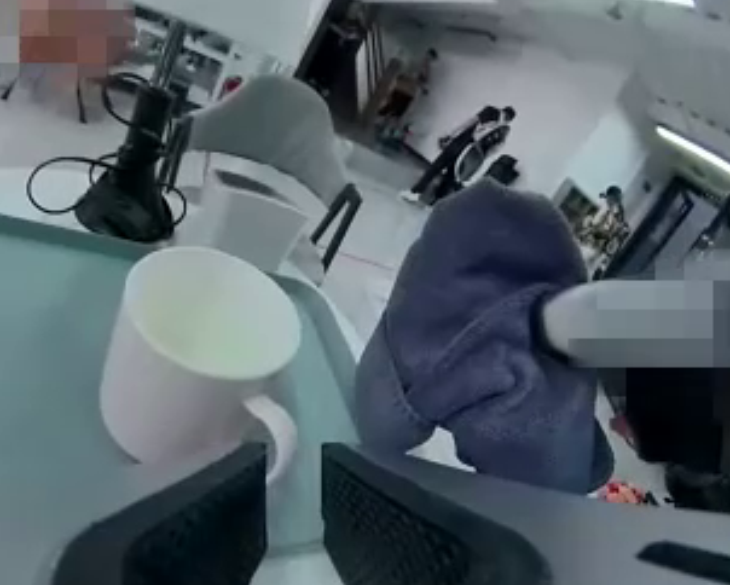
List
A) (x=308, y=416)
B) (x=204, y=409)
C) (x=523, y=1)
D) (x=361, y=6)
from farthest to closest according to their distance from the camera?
(x=361, y=6) → (x=523, y=1) → (x=308, y=416) → (x=204, y=409)

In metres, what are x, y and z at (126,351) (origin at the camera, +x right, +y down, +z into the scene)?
(-0.094, 0.025, 0.127)

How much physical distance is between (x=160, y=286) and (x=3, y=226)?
22.1 cm

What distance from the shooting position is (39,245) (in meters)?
0.219

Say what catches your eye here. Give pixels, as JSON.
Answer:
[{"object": "mug", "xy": [194, 356]}]

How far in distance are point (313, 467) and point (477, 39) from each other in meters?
6.087

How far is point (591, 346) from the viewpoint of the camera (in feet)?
0.363

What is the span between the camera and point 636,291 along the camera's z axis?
0.339 ft

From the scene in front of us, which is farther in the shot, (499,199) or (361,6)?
(361,6)

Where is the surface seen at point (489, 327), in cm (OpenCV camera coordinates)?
(4.3, 1.2, 12.7)

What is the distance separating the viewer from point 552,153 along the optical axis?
14.016ft

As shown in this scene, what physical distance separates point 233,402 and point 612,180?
565.1cm

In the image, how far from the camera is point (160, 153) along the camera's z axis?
278 millimetres

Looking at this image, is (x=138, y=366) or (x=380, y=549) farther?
(x=138, y=366)

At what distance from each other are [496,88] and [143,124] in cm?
549.6

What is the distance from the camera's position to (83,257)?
240 mm

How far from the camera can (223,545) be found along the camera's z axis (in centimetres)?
7.1

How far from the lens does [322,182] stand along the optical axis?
103.0cm
